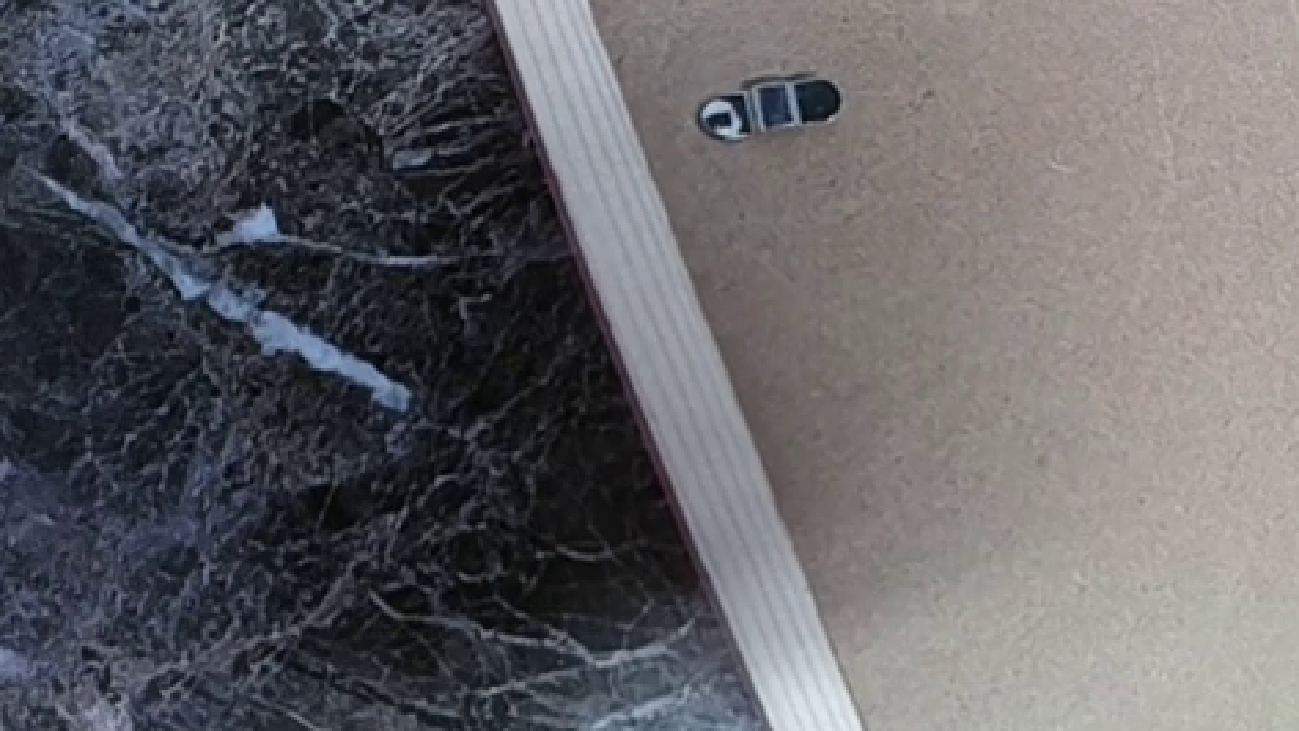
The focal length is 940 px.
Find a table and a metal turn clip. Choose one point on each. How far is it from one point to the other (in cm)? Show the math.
Table: pixel (168, 358), depth ≈ 14.2 cm
Metal turn clip: pixel (770, 108), depth ≈ 15.6 cm
Offset across the image ≈ 11.3 cm
Depth offset = 15.6 - 14.2 = 1.4 cm
Distance = √(offset across the image² + depth offset²) = √(11.3² + 1.4²) = 11.4 cm
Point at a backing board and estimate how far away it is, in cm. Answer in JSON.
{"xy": [1171, 221], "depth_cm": 17.0}
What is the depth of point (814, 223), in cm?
15.7
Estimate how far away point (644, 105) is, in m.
0.153
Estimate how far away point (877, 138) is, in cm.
16.0
